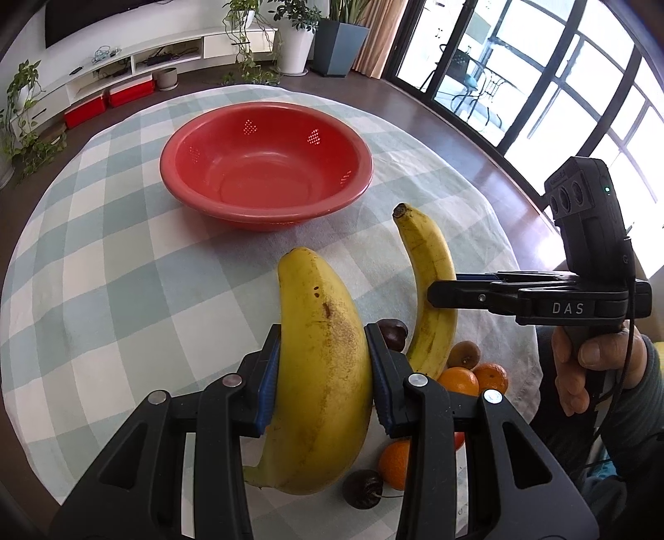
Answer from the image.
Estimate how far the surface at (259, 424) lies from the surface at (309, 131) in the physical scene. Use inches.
11
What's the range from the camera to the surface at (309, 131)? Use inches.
11
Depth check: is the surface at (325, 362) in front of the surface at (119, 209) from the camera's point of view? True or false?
true
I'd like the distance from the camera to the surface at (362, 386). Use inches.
3
